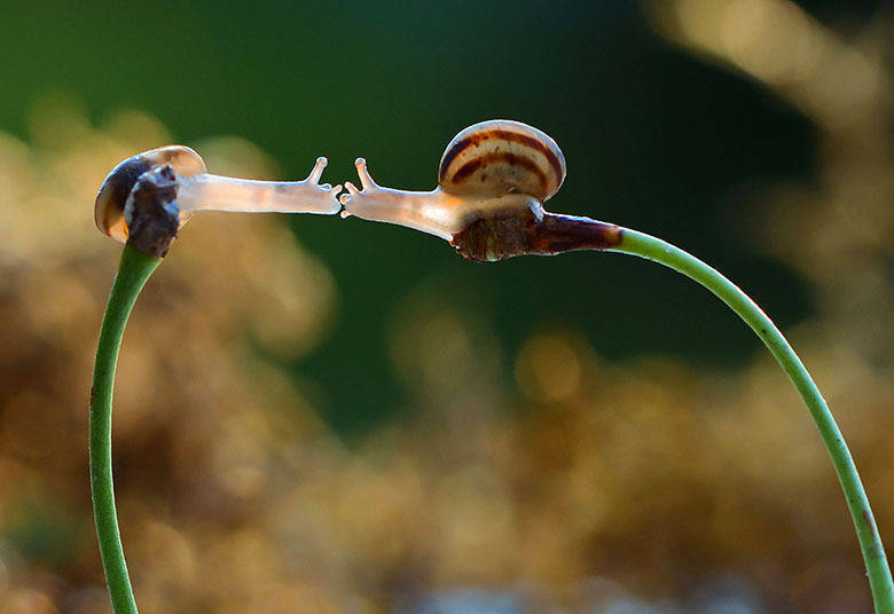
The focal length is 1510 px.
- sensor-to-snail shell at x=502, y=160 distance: 13.5 cm
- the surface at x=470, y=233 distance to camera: 14.1 cm
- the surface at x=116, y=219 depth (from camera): 13.6 cm
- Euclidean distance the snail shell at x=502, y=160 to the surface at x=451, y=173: 0.5 cm
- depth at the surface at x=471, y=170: 13.5 cm
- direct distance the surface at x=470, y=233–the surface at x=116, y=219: 3.2 cm
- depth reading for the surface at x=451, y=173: 13.6 cm
